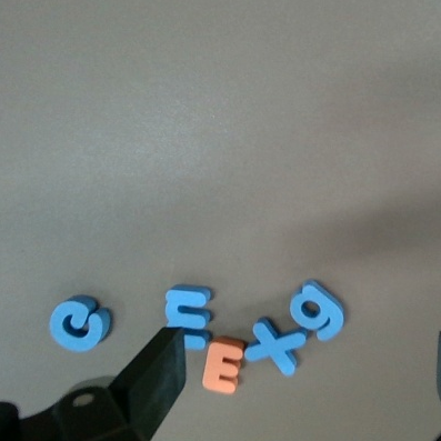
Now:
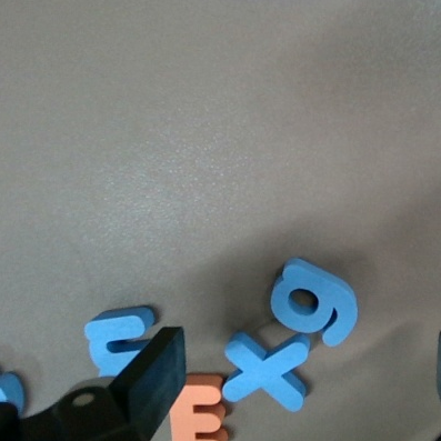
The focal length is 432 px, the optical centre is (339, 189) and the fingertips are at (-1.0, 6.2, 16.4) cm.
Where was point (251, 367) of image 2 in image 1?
[266, 341]
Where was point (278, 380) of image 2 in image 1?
[281, 354]
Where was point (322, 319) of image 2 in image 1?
[319, 322]
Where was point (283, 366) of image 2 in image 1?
[286, 346]
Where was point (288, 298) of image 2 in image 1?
[301, 304]
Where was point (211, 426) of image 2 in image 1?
[231, 373]
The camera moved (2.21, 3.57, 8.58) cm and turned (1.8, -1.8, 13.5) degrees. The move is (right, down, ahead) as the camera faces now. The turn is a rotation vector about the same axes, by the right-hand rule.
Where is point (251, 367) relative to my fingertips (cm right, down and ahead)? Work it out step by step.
Same point in image 1: (266, 341)
Lens distortion: small
Without the rotation = (266, 341) rotated by (-1.8, 1.8, -13.5) degrees = (318, 367)
Disparity in x = 318 - 251 = 67 px
Pixels from centre = 318 - 339 = -21 px
Depth = (focal length · move right - pixels from centre · move ahead) / disparity = (432 · 2.21 - (-21) · 8.58) / 67 = (954.72 - (-180.18)) / 67 = 1134.9 / 67 = 16.9 cm
Right of the camera = (x - centre x) · depth / focal length = (251 - 339) · 16.9 / 432 = -3.4 cm
Down from the camera = (y - centre y) · depth / focal length = (367 - 189) · 16.9 / 432 = 7.0 cm
From the fingertips = (right, down, depth) - fingertips = (-3.4, 7.0, 16.9) - (-1.0, 6.2, 16.4) = (-2.4, 0.8, 0.5) cm
Is that point where the fingertips would close? maybe
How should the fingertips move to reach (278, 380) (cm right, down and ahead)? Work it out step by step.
Same point in image 1: (281, 354)
Lens distortion: small
Without the rotation = (281, 354) rotated by (-1.8, 1.8, -13.5) degrees = (336, 377)
Disparity in x = 336 - 278 = 58 px
Pixels from centre = 336 - 339 = -3 px
Depth = (focal length · move right - pixels from centre · move ahead) / disparity = (432 · 2.21 - (-3) · 8.58) / 58 = (954.72 - (-25.74)) / 58 = 980.46 / 58 = 16.9 cm
Right of the camera = (x - centre x) · depth / focal length = (278 - 339) · 16.9 / 432 = -2.4 cm
Down from the camera = (y - centre y) · depth / focal length = (380 - 189) · 16.9 / 432 = 7.5 cm
From the fingertips = (right, down, depth) - fingertips = (-2.4, 7.5, 16.9) - (-1.0, 6.2, 16.4) = (-1.4, 1.3, 0.5) cm
Is that point where the fingertips would close? maybe
